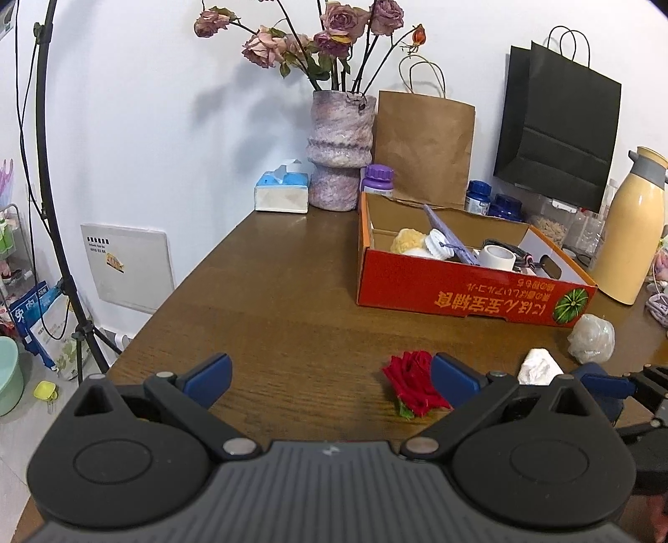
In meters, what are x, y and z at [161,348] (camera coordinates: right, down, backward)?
(-0.158, 0.064, -0.253)

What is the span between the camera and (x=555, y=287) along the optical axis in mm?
304

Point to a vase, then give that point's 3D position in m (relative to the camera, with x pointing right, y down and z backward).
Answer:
(340, 150), at (0.017, -0.234, -0.538)

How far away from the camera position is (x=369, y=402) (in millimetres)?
231

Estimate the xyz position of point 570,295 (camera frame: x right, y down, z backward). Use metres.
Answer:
(0.302, 0.021, -0.308)

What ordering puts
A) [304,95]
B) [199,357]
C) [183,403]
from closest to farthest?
1. [183,403]
2. [199,357]
3. [304,95]

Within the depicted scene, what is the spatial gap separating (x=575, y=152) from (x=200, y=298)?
2.396 ft

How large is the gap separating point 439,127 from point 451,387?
0.57 meters

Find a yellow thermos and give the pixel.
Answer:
(630, 233)

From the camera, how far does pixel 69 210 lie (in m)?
0.82

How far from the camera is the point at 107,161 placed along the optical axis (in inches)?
28.24

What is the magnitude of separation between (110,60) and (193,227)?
604mm

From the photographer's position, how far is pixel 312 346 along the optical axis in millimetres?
282

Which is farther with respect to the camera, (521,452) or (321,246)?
(321,246)

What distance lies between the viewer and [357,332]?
0.30 metres

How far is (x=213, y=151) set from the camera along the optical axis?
0.69 m

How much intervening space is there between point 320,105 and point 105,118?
678mm

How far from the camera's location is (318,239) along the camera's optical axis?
48.6 cm

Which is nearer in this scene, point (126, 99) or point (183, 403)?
point (183, 403)
